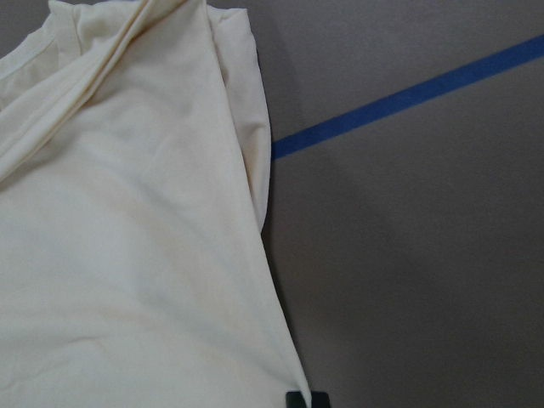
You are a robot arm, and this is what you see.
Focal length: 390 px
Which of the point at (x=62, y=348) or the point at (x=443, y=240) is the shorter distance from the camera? The point at (x=443, y=240).
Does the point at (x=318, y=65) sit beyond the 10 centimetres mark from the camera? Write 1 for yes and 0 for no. 1
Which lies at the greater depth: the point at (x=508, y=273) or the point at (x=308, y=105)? The point at (x=308, y=105).
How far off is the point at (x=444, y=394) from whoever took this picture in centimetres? 19.3 centimetres.
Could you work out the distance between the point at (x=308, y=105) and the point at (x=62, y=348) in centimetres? 21.8 centimetres.
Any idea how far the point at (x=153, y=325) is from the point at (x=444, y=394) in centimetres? 16.4 centimetres.
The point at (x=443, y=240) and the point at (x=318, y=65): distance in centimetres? 11.5 centimetres.
